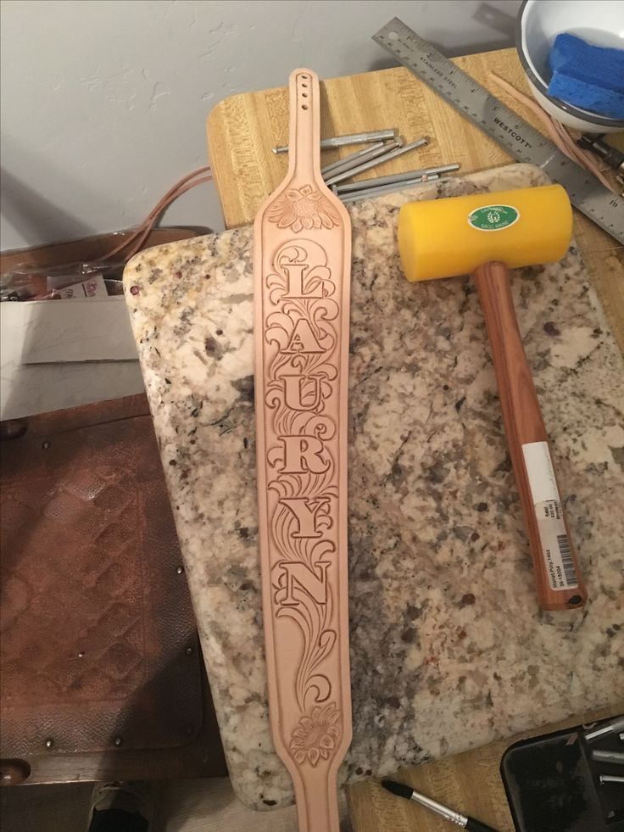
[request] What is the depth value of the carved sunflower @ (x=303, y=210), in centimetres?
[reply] 54.6 centimetres.
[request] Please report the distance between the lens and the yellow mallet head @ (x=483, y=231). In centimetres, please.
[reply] 50.5 centimetres.
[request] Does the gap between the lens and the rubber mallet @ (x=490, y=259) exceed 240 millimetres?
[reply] Yes.
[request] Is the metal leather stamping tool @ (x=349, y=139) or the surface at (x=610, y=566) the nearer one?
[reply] The surface at (x=610, y=566).
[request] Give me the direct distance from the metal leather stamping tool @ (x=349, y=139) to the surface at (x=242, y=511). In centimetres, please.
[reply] 29.8 centimetres.
